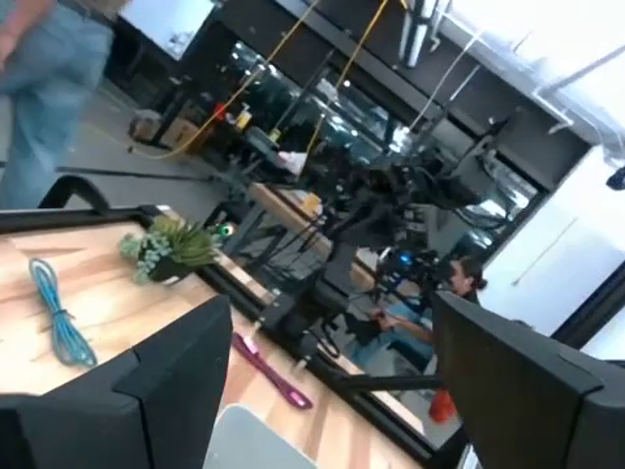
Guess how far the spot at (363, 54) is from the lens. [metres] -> 4.2 meters.
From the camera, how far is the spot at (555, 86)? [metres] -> 4.0 meters.
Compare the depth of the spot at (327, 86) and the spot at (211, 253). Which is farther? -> The spot at (327, 86).
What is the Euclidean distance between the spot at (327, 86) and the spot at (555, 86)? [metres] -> 2.1 meters.
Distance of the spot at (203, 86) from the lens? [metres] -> 4.0 meters.
